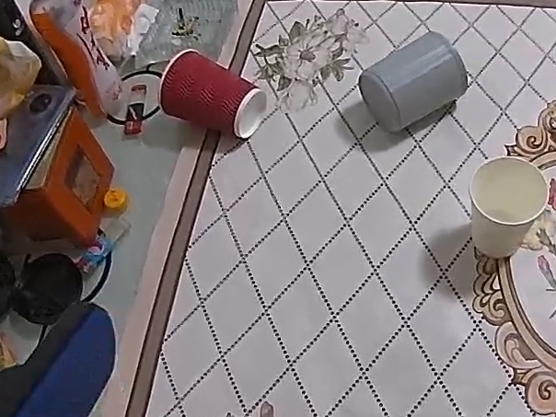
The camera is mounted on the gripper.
Moving the red cup seen at column 203, row 94 over to the white cup seen at column 511, row 190 requires a horizontal shift in the frame to the right.
With respect to the grey cup seen at column 423, row 74, the red cup seen at column 203, row 94 is positioned to the left in the frame.
Toward the red cup seen at column 203, row 94, the white cup seen at column 511, row 190 must move in the image in this vertical direction: up.
Considering only the image's vertical axis, the way the grey cup seen at column 423, row 74 lies from the white cup seen at column 511, row 190 is up.
